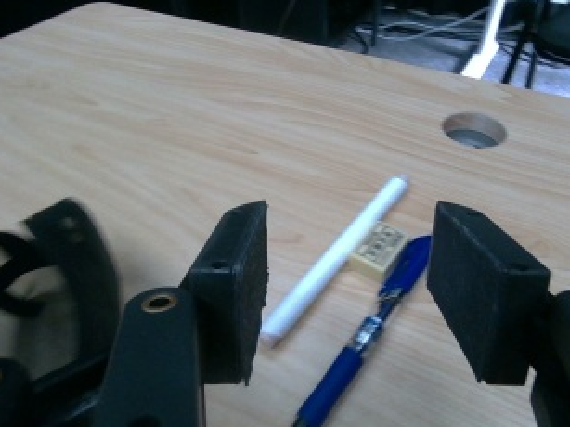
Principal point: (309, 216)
1. In the camera's frame, with x right, y down, z forward, what is the (x, y, z) position of the small yellowish eraser in millimeters?
(36, 22, 224)
